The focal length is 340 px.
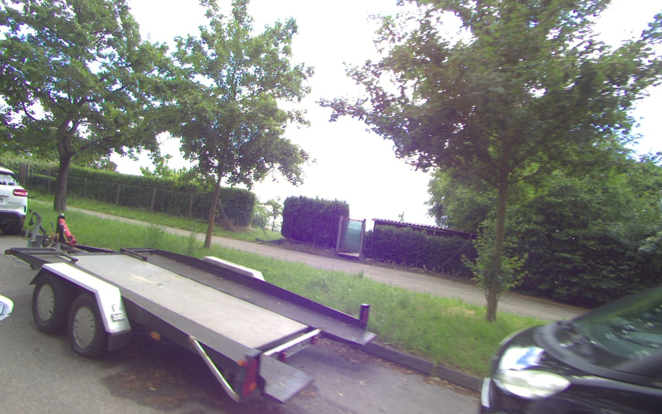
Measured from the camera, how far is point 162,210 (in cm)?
2170

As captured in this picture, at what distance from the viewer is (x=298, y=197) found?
1747 cm

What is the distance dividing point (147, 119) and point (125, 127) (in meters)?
0.98

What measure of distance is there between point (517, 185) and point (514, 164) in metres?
0.38

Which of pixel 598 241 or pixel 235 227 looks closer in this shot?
pixel 598 241

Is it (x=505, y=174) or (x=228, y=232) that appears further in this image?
(x=228, y=232)

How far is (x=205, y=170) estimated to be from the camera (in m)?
9.83

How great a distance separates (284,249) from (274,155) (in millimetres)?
8763

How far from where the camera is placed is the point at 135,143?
8.62 metres

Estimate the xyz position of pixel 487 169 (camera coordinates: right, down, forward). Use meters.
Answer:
(2.60, -0.76, 5.73)

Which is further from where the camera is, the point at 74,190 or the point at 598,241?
the point at 74,190

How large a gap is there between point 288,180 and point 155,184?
1537cm

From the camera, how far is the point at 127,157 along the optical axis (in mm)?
15301

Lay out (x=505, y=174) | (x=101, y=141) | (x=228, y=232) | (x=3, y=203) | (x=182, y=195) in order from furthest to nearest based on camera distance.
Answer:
(x=182, y=195)
(x=228, y=232)
(x=101, y=141)
(x=3, y=203)
(x=505, y=174)

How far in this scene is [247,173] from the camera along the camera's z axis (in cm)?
1103

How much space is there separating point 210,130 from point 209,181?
1.98 m

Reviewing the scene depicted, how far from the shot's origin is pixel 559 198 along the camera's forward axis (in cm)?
1162

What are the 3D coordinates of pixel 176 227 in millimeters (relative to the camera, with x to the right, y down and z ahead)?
(-8737, 604, 19033)

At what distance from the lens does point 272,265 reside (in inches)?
313

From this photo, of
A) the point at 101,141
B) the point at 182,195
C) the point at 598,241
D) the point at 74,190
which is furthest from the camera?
the point at 74,190

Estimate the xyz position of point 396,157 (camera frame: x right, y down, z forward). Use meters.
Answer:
(1.17, -1.04, 6.24)

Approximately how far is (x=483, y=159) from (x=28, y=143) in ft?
48.9

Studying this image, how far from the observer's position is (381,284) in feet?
29.7
